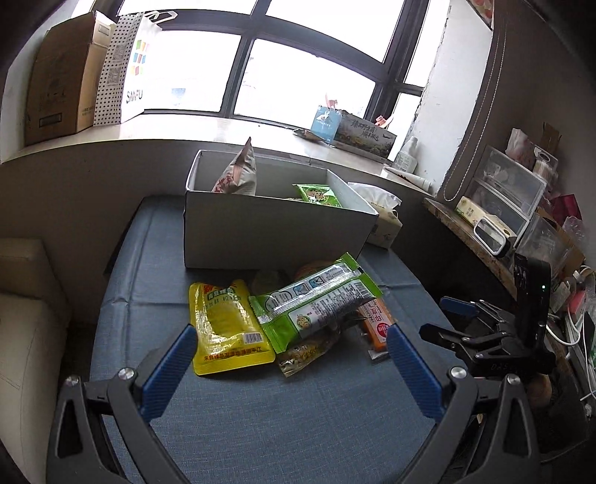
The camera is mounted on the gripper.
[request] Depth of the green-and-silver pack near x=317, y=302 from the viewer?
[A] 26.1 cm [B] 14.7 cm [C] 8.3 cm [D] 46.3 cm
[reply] A
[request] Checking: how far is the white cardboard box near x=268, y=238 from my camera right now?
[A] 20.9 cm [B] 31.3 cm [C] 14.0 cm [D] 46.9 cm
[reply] B
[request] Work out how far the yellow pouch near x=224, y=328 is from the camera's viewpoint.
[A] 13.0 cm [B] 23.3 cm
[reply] B
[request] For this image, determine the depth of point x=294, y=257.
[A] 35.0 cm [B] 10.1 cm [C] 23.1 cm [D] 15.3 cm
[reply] A
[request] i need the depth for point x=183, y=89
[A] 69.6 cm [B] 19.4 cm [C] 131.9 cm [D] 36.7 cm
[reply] A
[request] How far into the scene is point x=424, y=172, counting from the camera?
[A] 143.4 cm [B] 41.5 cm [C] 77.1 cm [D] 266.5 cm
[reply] C
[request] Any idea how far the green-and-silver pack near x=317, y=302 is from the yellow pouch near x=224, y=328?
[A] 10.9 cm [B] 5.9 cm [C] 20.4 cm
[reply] A
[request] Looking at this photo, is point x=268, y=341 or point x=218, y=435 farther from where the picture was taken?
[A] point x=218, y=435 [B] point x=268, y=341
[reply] B
